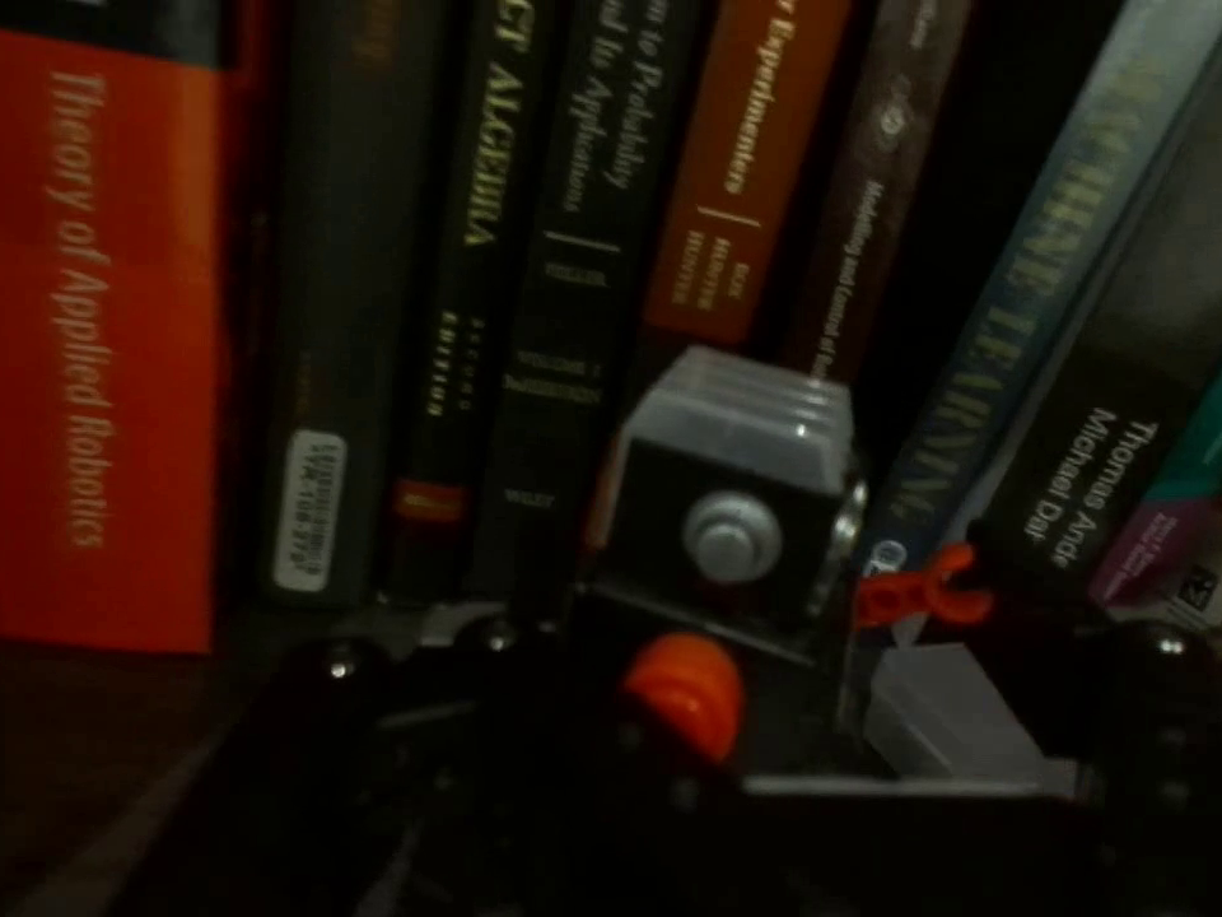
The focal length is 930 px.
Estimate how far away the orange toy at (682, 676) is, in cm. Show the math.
True size ≈ 1.5 cm
Edge pixels: (646, 645), (740, 725)
Apparent size = √((740 - 646)² + (725 - 645)²) = 123 px
Depth = focal length · true size / apparent size = 930 · 1.5 / 123 = 11.3 cm
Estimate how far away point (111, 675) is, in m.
0.21
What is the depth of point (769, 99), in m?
0.23
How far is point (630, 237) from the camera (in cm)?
23.0
